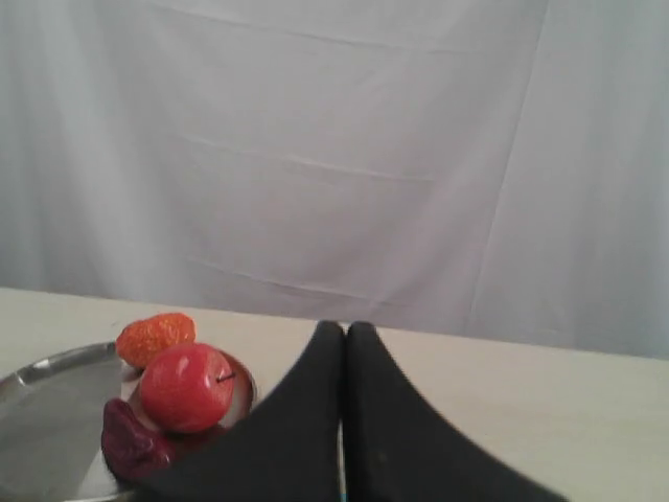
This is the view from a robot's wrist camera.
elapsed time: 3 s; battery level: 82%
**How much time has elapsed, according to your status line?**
3 s

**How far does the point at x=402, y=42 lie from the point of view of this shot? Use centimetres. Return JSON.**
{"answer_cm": 97.9}

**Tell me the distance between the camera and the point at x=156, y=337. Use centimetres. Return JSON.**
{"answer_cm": 55.0}

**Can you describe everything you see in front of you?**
A pale tabletop stands in front of a hanging white cloth. On the left, a red apple, an orange-red bumpy item and a dark purplish-red item sit together in a round dish, with a grey metal tray or pan beside it. Dark gripper fingers reach in from the bottom of the view.

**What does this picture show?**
It shows a robot gripper over a light table, with a red apple and two other reddish produce-like items in a dish on the left.

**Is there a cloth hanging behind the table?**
Yes, a white cloth hangs behind it.

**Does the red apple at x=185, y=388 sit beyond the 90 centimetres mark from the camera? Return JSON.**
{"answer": false}

